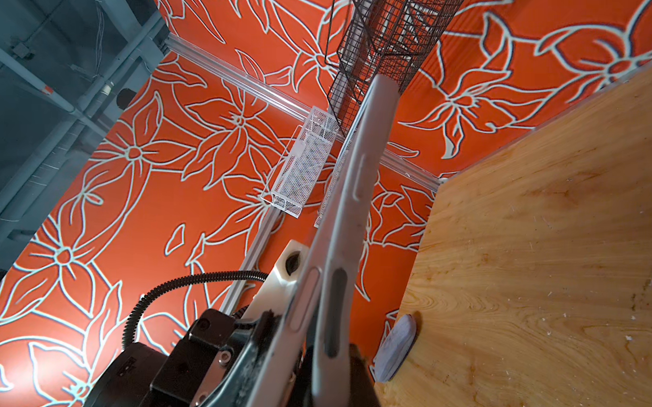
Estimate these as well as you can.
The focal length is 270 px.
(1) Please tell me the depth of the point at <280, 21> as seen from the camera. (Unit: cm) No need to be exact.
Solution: Somewhere near 60cm.
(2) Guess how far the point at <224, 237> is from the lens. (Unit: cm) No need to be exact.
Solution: Close to 76cm.
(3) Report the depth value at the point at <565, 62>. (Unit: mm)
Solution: I'd estimate 419mm.
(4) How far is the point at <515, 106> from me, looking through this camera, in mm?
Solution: The depth is 522mm.
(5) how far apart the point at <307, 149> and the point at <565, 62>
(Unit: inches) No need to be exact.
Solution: 21in or so.
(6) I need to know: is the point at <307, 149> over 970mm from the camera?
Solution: no
